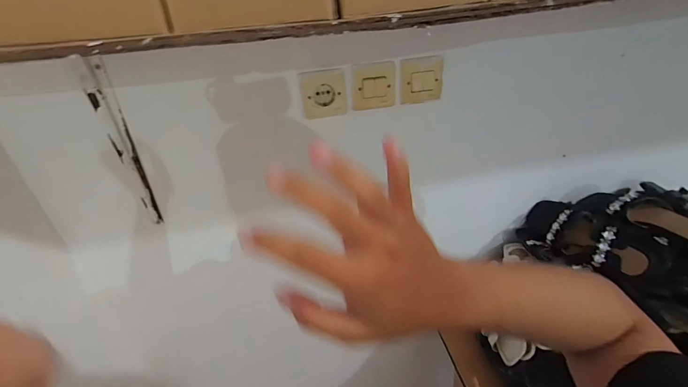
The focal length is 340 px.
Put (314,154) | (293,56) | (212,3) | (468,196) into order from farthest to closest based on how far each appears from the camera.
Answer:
(468,196), (314,154), (293,56), (212,3)

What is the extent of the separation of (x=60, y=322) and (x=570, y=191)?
1091 mm

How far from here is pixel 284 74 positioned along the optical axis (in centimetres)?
57.5

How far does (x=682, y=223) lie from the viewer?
2.117 ft

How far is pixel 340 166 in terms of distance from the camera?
190 millimetres

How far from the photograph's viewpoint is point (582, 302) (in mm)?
276

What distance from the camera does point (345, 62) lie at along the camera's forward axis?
1.905ft

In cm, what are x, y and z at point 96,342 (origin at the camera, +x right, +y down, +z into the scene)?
(-49.7, 29.9, 69.1)

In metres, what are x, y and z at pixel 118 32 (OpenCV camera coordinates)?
(-0.183, -0.130, 0.279)

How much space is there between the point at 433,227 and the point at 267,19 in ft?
2.94

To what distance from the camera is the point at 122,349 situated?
0.74m

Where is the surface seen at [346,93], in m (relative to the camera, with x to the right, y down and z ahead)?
(0.004, -0.176, 0.604)

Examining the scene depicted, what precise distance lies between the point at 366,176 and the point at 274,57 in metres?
0.44

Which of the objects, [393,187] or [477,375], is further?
[477,375]

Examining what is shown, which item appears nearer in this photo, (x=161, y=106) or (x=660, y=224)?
(x=161, y=106)

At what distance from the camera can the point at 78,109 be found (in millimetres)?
630

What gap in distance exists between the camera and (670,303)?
66.7 cm

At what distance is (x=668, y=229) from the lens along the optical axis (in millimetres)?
668

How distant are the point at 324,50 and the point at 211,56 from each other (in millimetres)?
179

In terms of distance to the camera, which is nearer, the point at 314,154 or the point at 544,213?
the point at 314,154

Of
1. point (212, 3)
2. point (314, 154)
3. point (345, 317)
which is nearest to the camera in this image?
point (345, 317)

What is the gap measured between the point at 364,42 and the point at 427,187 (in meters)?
0.57

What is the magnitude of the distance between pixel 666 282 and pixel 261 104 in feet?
2.67
